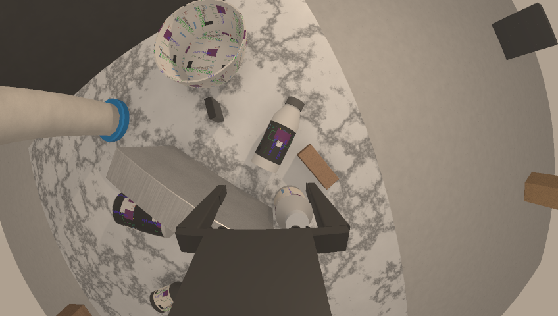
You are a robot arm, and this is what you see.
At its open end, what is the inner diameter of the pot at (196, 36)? 14.4 cm
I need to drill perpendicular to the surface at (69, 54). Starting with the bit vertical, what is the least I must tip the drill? 90°
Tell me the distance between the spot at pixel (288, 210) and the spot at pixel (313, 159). 11.2 cm
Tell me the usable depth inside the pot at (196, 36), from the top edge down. 8.9 cm
